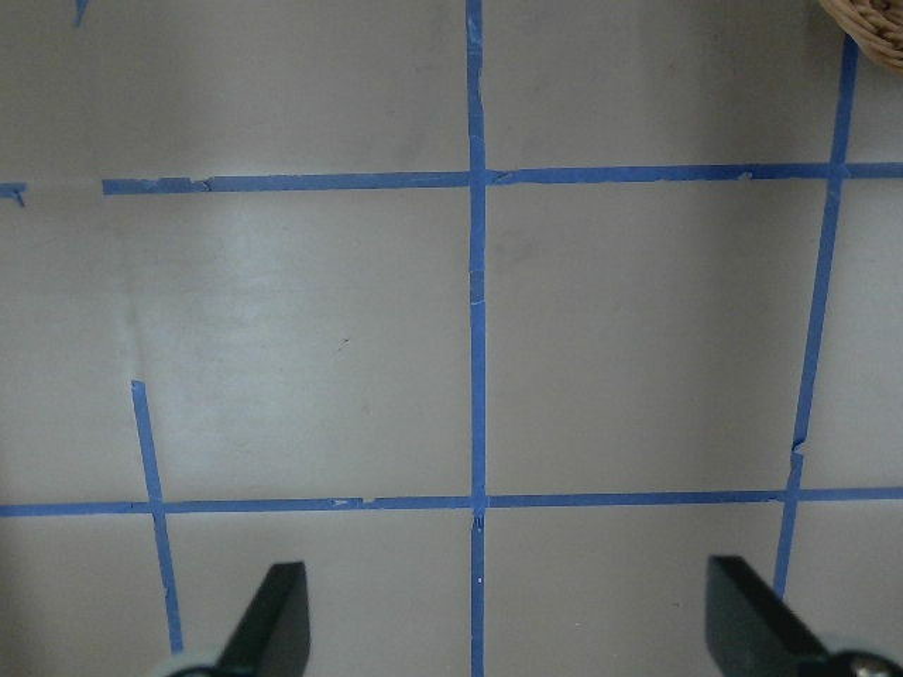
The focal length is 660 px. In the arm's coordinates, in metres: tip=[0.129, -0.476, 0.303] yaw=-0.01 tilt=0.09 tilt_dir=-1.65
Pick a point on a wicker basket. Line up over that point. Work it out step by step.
Wicker basket: at (872, 21)
Where the gripper would land: (474, 332)
Error right in the picture ≈ 0.207 m
Error up in the picture ≈ 0.176 m
Picture right, in the arm's axes = (cos(yaw), sin(yaw)) = (cos(-0.01), sin(-0.01)) = (1.000, -0.010)
Picture up, in the arm's axes = (-sin(yaw), cos(yaw)) = (0.010, 1.000)
Move = error right × picture right + error up × picture up = 0.207 × (1.000, -0.010) + 0.176 × (0.010, 1.000) = (0.209, 0.174) m
New position = tip + move = (0.129, -0.476) + (0.209, 0.174) = (0.338, -0.302) m
Distance to move = √(0.209² + 0.174²) = 0.272 m
Lined up to begin with (within 0.02 m)? 0.272 ≥ 0.02, so no
